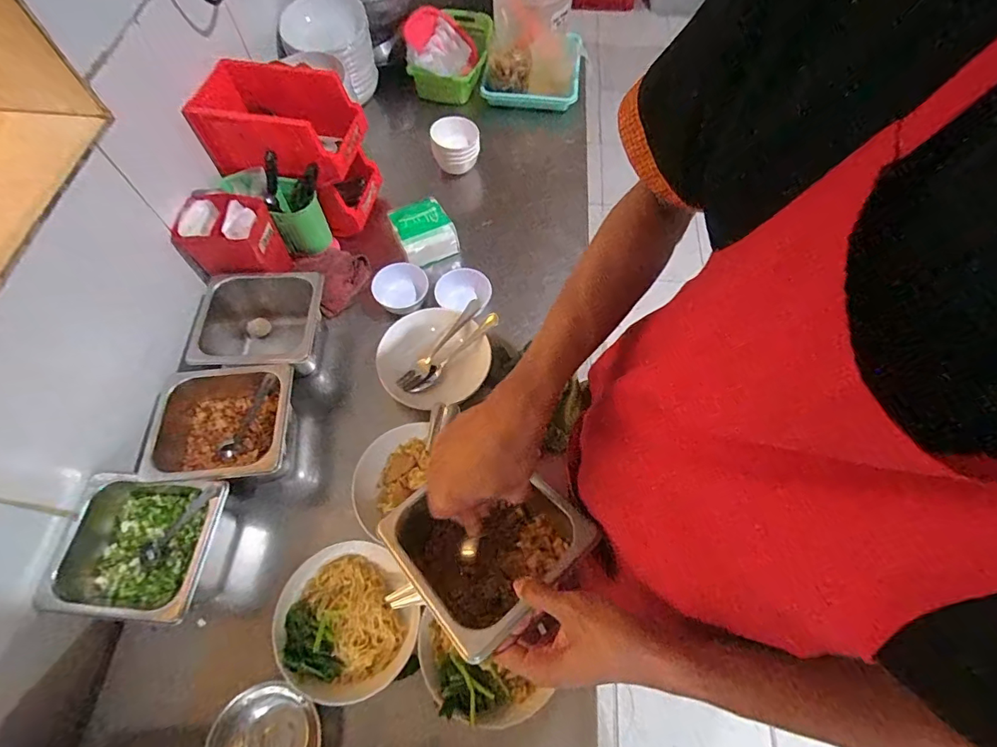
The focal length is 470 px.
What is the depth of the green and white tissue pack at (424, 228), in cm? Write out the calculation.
Endpoints: (413, 202), (437, 262)
True size ≈ 11.8 cm
Apparent size = √((437 - 413)² + (262 - 202)²) = 65 px
Distance from the camera = focal length × true size / apparent size = 470 × 11.8 / 65 = 85.3 cm
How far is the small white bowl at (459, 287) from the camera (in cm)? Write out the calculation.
Endpoints: (433, 290), (492, 290)
True size ≈ 10.1 cm
Apparent size = 492 - 433 = 59 px
Distance from the camera = focal length × true size / apparent size = 470 × 10.1 / 59 = 80.5 cm
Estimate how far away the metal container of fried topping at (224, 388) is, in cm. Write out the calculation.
Endpoints: (150, 421), (290, 420)
True size ≈ 19.5 cm
Apparent size = √((290 - 150)² + (421 - 420)²) = 140 px
Distance from the camera = focal length × true size / apparent size = 470 × 19.5 / 140 = 65.5 cm
